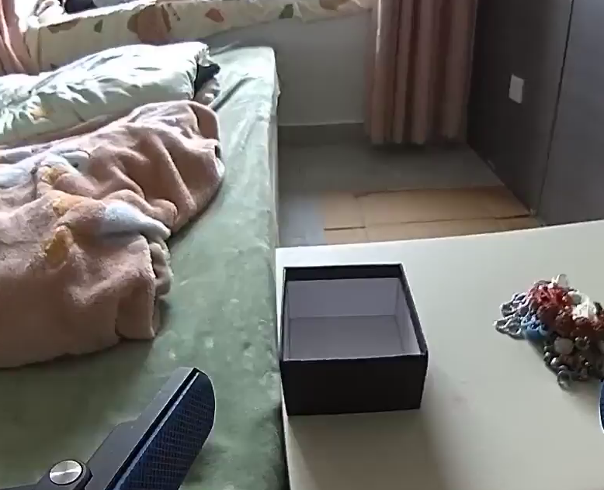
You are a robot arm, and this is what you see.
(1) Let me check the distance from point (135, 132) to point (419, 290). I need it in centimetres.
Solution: My estimate is 46.0 centimetres.
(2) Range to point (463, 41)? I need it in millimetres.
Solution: Somewhere near 1694 millimetres.
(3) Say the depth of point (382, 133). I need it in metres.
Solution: Roughly 1.869 metres.
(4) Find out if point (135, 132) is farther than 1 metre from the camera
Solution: No.
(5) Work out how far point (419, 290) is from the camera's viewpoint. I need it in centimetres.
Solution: About 47.4 centimetres.
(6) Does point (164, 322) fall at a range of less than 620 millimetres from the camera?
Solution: Yes.
